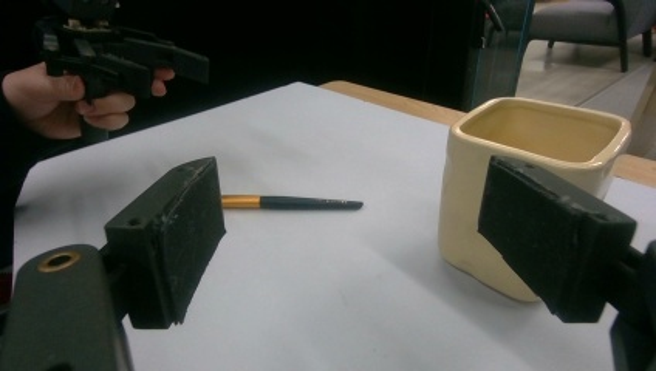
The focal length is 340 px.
the spot at pixel [519, 317] camera depth	216 millimetres
spatial distance the spot at pixel [424, 113] to the spot at pixel [256, 146]	281 millimetres
nearest pick (the spot at pixel [424, 113], the spot at pixel [291, 198])	the spot at pixel [291, 198]
real distance the spot at pixel [529, 57] to the spot at pixel [519, 317]	3562 millimetres
the spot at pixel [42, 334] distance to camera	50 millimetres
